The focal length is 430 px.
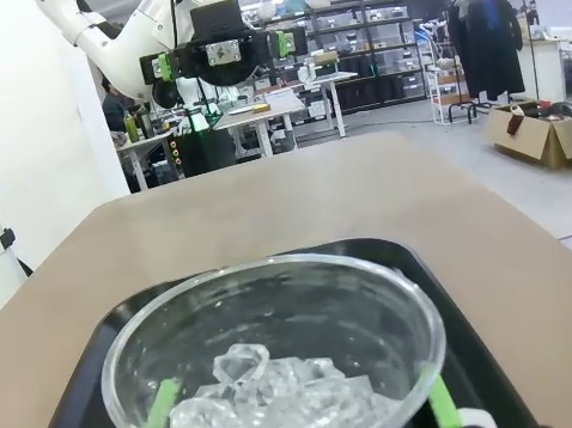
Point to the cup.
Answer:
(278, 385)

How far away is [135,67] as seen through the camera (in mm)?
506

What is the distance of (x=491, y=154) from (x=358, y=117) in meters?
2.672

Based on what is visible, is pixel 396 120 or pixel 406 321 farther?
pixel 396 120

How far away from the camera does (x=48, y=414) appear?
250 millimetres

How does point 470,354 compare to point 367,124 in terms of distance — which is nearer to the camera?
point 470,354

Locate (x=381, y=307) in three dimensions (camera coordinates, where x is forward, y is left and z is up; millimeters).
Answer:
(152, -35, -34)

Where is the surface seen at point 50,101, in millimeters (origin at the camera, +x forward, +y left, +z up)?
(1468, 912, 458)

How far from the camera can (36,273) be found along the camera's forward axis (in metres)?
0.515

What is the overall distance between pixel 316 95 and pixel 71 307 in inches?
195.89

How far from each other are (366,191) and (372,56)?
5510 millimetres

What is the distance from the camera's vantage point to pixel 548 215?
2128 mm

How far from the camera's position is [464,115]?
452.2cm

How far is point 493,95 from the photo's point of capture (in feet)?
12.435

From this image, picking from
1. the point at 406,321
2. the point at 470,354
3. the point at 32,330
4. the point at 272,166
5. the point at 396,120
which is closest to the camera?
the point at 406,321

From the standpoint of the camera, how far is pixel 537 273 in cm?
28.0

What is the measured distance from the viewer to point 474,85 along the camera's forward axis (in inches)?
153.26

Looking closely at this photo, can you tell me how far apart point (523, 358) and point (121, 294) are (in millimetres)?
357
